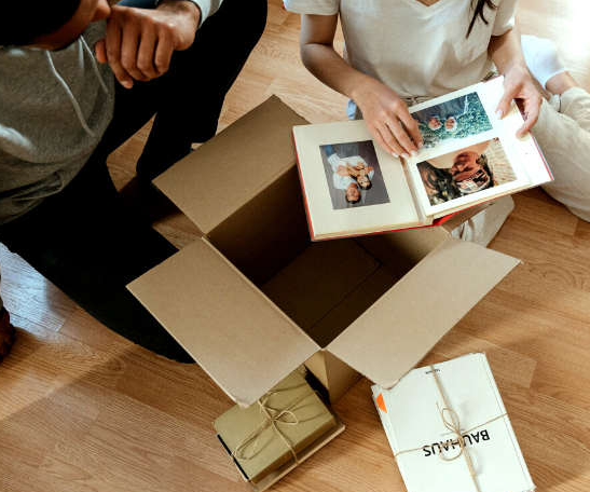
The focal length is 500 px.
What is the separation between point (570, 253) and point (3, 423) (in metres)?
1.23

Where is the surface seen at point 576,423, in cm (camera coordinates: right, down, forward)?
(52, 33, 93)

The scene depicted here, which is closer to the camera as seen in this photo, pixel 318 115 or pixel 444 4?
pixel 444 4

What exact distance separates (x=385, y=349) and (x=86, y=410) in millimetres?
695

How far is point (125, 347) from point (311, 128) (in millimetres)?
614

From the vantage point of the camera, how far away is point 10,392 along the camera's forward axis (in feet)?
3.35

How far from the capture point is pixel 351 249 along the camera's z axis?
994 mm

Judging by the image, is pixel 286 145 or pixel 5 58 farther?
pixel 286 145

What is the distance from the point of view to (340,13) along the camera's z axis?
2.82 ft

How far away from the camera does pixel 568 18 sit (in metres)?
1.38

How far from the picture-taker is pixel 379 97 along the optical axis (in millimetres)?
780

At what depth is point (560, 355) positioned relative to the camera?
3.25 ft

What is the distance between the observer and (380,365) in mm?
577

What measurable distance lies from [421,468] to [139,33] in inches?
31.4

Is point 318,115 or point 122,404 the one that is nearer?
point 122,404

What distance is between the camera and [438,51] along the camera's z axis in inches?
32.4

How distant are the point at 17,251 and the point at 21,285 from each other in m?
0.36

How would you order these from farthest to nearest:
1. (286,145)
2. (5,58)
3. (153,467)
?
1. (153,467)
2. (286,145)
3. (5,58)

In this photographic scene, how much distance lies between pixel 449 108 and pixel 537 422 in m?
0.60

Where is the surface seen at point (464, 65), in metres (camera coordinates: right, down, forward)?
(0.30, -0.32, 0.90)

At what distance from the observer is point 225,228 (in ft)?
2.41

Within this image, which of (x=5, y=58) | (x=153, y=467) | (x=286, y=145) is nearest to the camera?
(x=5, y=58)

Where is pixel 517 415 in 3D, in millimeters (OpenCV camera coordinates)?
(418, 320, 942)
